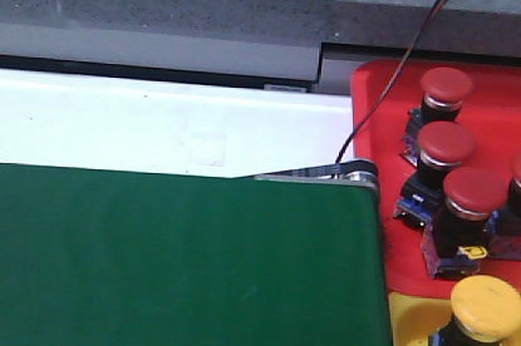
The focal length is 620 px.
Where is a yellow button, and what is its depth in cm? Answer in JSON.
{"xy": [488, 306], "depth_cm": 32.0}
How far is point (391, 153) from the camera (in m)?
0.512
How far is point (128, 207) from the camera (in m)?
0.365
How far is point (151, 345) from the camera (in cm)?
30.6
